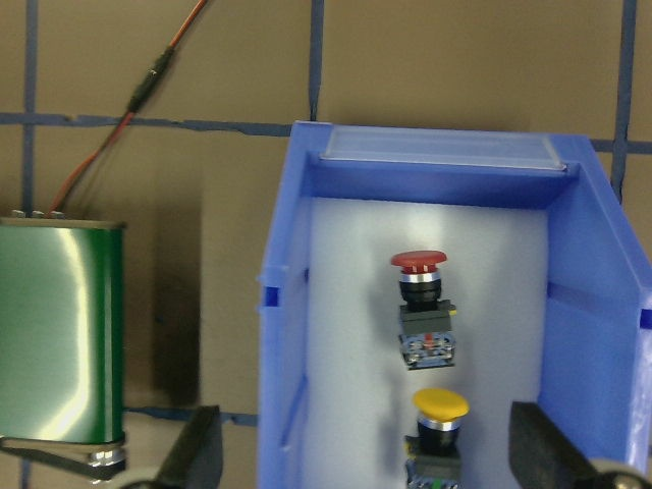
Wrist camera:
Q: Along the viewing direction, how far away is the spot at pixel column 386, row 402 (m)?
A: 0.355 metres
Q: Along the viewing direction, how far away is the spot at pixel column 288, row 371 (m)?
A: 0.273 metres
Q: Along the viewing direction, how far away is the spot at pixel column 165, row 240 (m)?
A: 0.389 metres
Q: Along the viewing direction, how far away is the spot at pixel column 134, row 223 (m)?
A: 0.390 metres
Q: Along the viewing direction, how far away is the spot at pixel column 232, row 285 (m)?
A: 0.387 metres
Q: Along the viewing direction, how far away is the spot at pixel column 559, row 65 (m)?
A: 0.361 metres
